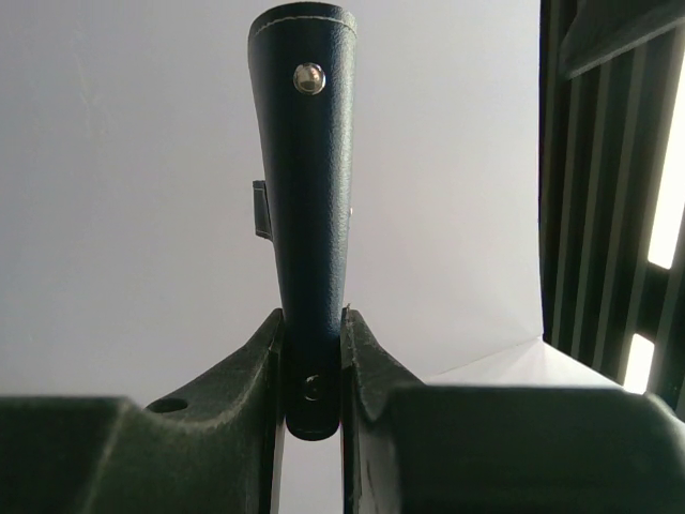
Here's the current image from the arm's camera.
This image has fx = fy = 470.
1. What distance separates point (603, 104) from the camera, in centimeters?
212
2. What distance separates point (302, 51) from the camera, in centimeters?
10
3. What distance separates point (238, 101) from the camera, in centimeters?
61
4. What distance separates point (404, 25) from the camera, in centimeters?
63
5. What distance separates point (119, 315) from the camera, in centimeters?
66
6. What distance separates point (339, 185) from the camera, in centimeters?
11
